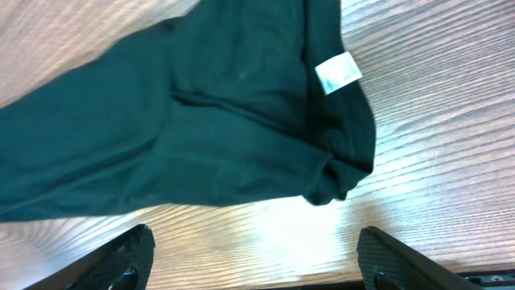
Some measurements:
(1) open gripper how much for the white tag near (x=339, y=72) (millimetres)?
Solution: Somewhere near 32 mm.
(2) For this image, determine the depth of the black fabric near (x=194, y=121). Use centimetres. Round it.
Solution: Estimated at 25 cm.
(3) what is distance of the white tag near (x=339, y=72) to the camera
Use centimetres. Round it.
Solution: The camera is 23 cm from the white tag near (x=339, y=72).
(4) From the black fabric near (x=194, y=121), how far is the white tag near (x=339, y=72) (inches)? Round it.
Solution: approx 5 in
